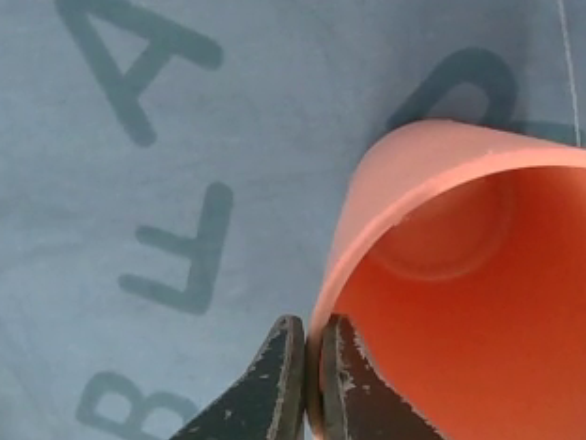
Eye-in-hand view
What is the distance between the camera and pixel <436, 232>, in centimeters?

25.5 cm

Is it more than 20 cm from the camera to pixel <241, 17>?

Yes

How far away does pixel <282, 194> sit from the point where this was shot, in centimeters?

27.3 cm

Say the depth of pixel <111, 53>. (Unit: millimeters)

259 mm

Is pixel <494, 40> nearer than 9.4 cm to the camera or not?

No

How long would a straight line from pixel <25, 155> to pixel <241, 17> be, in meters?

0.102 m

